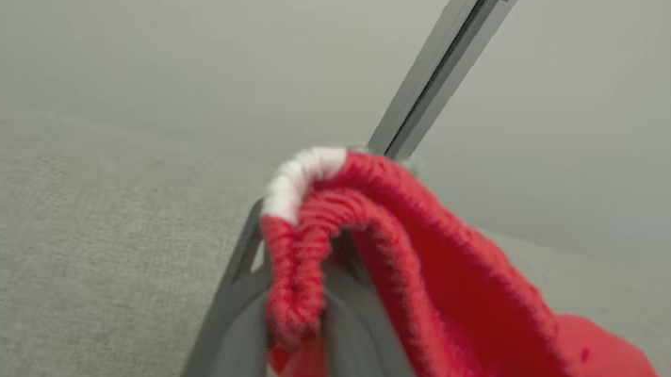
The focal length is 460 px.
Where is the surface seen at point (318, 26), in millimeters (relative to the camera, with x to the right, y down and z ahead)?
(-20, -181, 510)

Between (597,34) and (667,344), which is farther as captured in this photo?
(597,34)

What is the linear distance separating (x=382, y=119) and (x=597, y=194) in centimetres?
34.3

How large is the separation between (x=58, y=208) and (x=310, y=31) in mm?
363

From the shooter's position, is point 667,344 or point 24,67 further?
point 24,67

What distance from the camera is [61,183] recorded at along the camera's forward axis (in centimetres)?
23.6

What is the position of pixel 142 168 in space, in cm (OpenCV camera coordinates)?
(-11.7, -1.2, 27.2)

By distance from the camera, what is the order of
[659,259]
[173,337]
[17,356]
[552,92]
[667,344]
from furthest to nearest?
[659,259] > [552,92] > [667,344] > [173,337] > [17,356]

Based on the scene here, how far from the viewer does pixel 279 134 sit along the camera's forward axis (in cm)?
59.4

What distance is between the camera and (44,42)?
1.658 feet

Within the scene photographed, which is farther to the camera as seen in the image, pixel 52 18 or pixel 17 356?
pixel 52 18

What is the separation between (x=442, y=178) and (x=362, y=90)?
0.605 ft

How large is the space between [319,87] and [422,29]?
135mm

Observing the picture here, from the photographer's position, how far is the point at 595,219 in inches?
27.92

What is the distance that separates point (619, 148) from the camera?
0.63m

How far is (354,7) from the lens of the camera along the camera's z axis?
49.9cm

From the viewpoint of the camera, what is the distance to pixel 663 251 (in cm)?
75.5

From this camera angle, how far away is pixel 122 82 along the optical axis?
54.1cm

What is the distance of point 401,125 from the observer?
1.957 feet

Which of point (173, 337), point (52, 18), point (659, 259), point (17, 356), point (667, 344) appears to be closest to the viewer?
point (17, 356)

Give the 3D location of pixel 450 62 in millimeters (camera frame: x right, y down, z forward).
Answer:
(135, -149, 551)

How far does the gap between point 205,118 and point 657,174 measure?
620mm

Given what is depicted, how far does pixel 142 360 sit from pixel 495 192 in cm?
58.4
